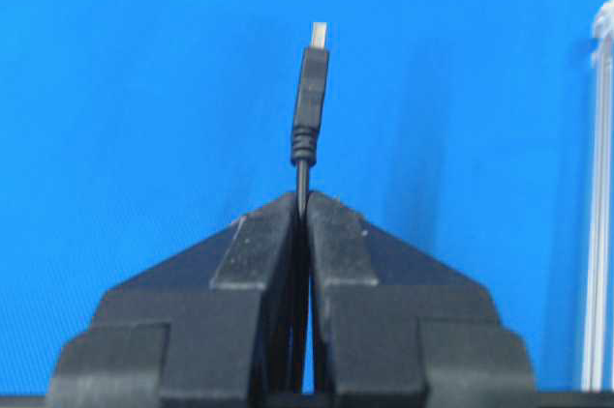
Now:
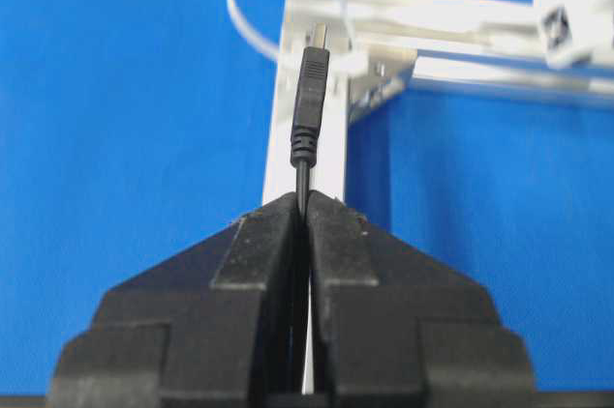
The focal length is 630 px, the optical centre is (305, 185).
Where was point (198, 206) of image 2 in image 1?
[513, 202]
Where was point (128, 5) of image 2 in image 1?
out of view
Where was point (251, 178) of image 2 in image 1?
[568, 179]
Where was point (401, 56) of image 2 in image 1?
out of view
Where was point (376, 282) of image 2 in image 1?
on the gripper
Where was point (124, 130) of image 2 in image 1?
[430, 109]
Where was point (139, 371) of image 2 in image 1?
on the gripper
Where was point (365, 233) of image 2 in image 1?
on the gripper
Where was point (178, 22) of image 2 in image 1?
[479, 1]
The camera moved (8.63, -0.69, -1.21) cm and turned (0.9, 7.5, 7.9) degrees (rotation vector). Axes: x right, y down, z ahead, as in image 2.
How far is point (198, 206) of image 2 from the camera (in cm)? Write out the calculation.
Same point in image 1: (513, 202)
Lens distortion: small
Corrected for the turn = (513, 202) rotated by (-0.9, -7.5, -7.9) degrees = (426, 189)
Shift in x = 426 - 198 = 228 px
Pixels from centre = 426 - 305 = 121 px
Depth = (focal length * move right - pixels from centre * move ahead) / shift = (630 * 8.63 - 121 * (-1.21)) / 228 = (5436.9 - (-146.41)) / 228 = 5583.31 / 228 = 24.5 cm
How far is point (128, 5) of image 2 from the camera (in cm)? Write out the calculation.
Same point in image 1: out of view, so can't triangulate
Depth by eye ~ 29.4 cm
